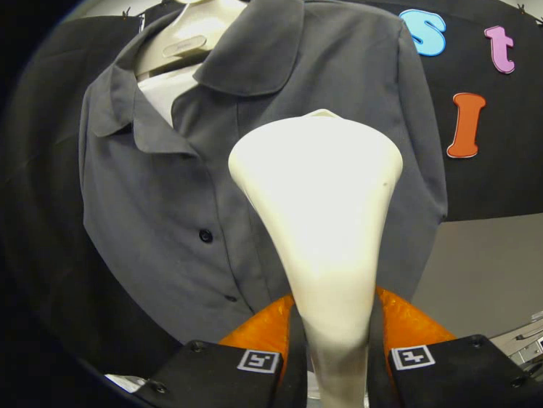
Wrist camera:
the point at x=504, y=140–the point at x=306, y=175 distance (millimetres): 1124
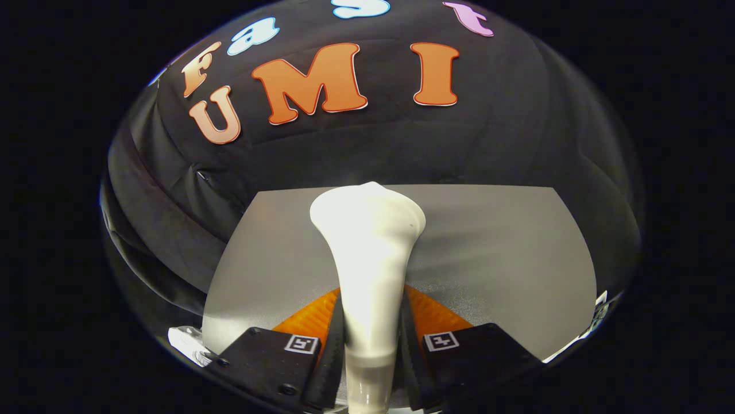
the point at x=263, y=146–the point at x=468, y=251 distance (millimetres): 796
